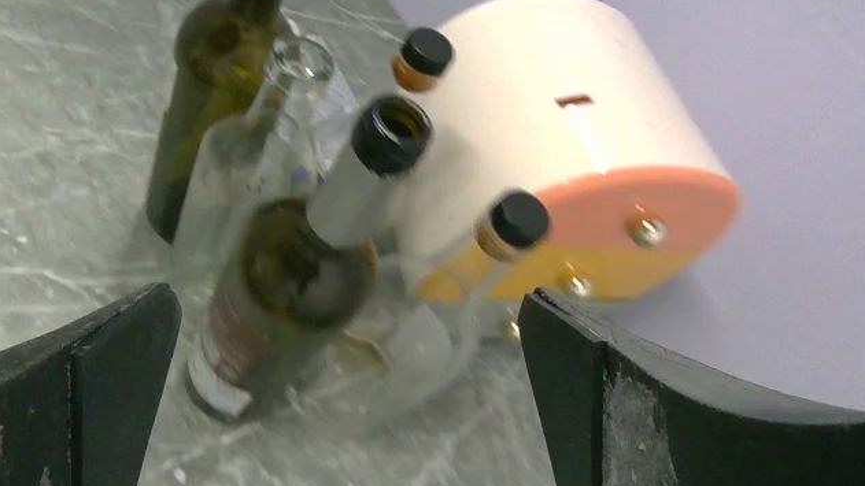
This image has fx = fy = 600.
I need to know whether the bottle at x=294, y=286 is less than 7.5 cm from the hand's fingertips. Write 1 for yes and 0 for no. 0
